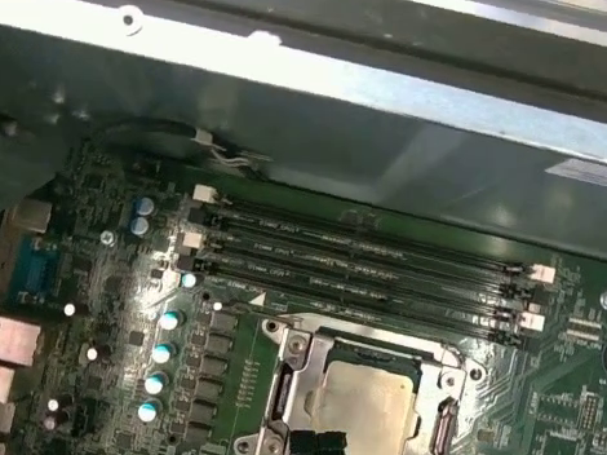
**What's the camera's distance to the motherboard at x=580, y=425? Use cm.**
22.9 cm.

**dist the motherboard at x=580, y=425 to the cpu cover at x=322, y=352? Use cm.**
12.3 cm.

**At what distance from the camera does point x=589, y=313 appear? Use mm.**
233 mm.

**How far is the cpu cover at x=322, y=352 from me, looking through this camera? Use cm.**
22.1 cm.

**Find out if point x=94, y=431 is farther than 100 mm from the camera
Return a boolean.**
True

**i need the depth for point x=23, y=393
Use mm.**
210 mm.

